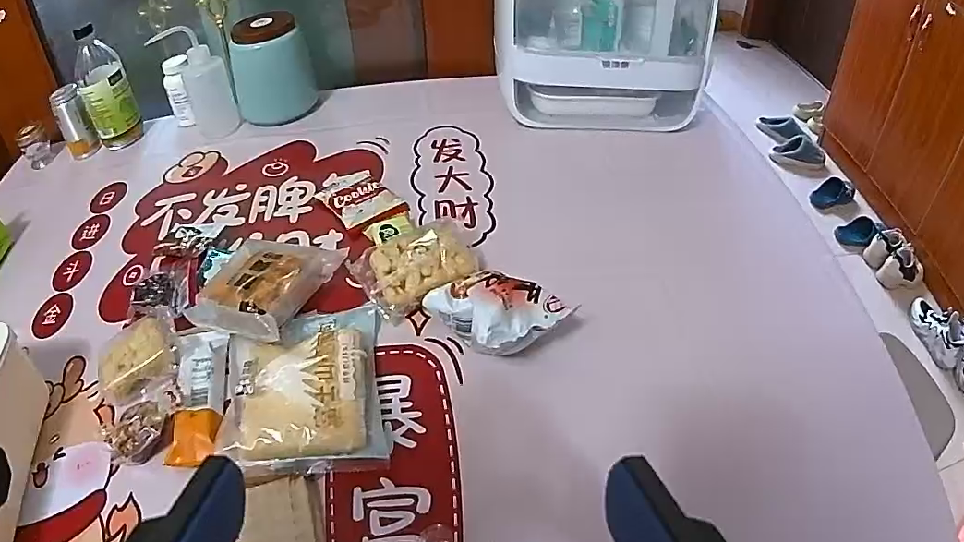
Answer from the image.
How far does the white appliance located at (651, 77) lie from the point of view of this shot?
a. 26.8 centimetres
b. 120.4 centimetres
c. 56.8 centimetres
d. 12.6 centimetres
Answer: c
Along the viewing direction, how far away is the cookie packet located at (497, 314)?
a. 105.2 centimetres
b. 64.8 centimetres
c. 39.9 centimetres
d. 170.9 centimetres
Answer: c
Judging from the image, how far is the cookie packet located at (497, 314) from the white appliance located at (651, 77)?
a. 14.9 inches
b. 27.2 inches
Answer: a
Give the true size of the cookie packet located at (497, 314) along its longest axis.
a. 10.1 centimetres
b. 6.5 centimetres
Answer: a
